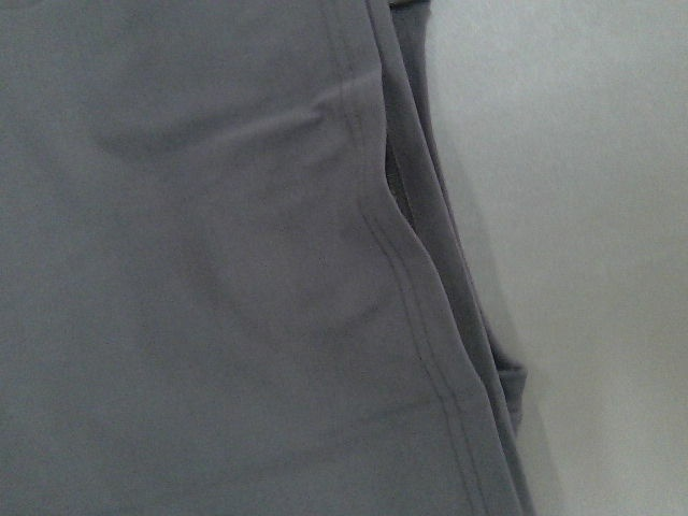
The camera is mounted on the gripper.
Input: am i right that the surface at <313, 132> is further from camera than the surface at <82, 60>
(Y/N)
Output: N.
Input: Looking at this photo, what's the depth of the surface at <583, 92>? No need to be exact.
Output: Approximately 20 cm.
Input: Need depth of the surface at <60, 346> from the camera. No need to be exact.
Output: Approximately 25 cm.
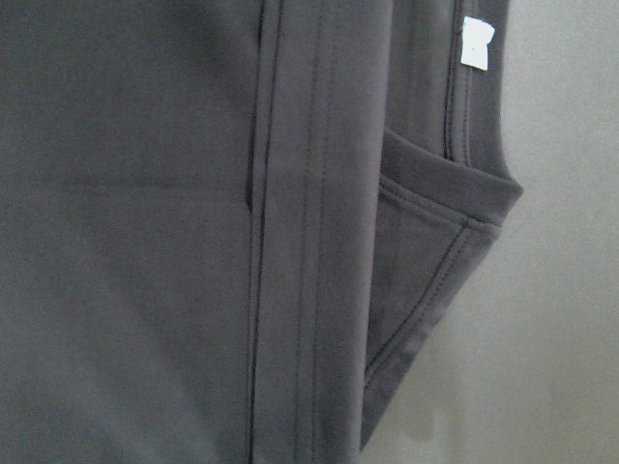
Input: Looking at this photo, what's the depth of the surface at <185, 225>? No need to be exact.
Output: Approximately 16 cm.
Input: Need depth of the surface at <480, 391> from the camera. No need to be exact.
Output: Approximately 17 cm.
